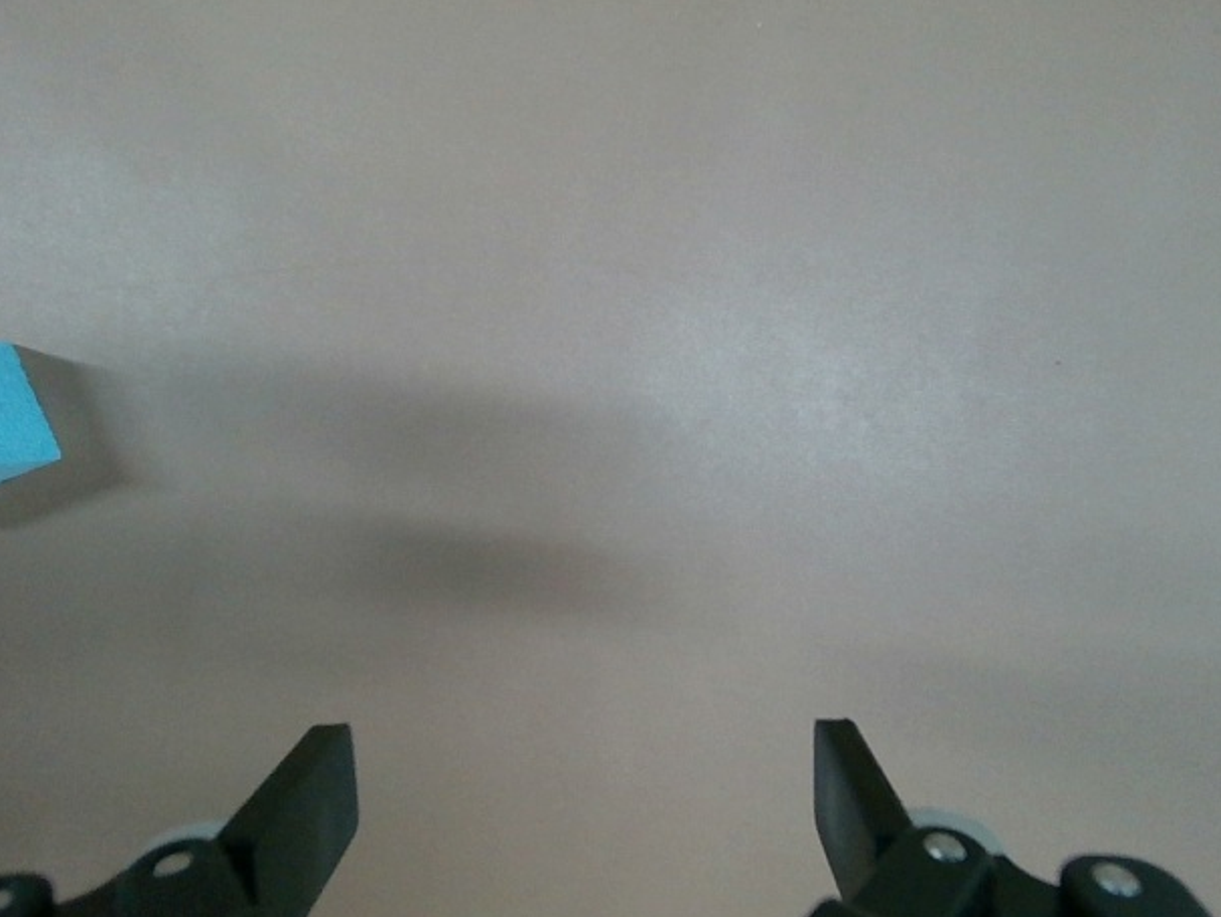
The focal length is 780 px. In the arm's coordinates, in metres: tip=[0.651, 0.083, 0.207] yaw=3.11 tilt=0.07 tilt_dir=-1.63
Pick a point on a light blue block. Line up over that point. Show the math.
Light blue block: at (21, 442)
Going straight down, the gripper lands at: (609, 549)
Offset right in the image ≈ -0.262 m
Offset up in the image ≈ 0.054 m
Image right, in the arm's axes = (cos(yaw), sin(yaw)) = (cos(3.11), sin(3.11)) = (-1.000, 0.032)
Image up, in the arm's axes = (-sin(yaw), cos(yaw)) = (-0.032, -1.000)
Move = offset right · image right + offset up · image up = -0.262 · (-1.000, 0.032) + 0.054 · (-0.032, -1.000) = (0.260, -0.062) m
Target = tip + move = (0.651, 0.083) + (0.260, -0.062) = (0.911, 0.021) m
Length of the move = √(0.260² + (-0.062)²) = 0.267 m
Lined up to begin with (within 0.02 m)? 0.267 ≥ 0.02, so no
